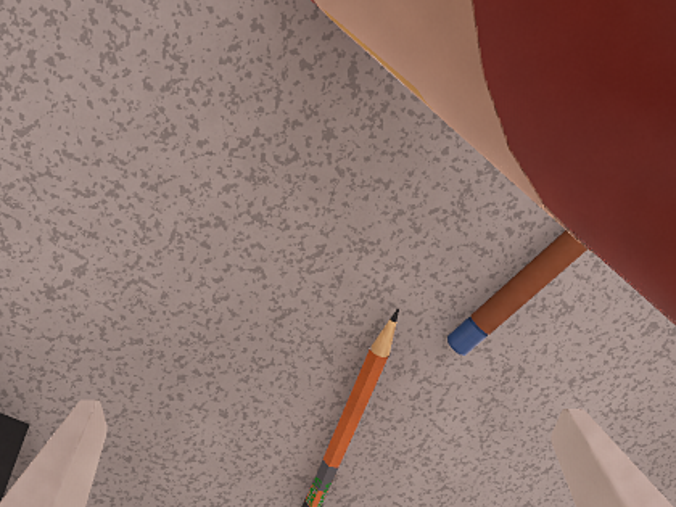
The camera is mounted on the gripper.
What's the distance to the spot at pixel (x=39, y=253) from the camera position?
around 6.1 in

Can you measure the spot at pixel (x=374, y=303) to the pencil @ (x=348, y=422)?
around 1.8 in

What's the distance to the pencil @ (x=348, y=422) from the camera position?
around 7.8 in

the spot at pixel (x=200, y=148) further than 3 in from cam
yes

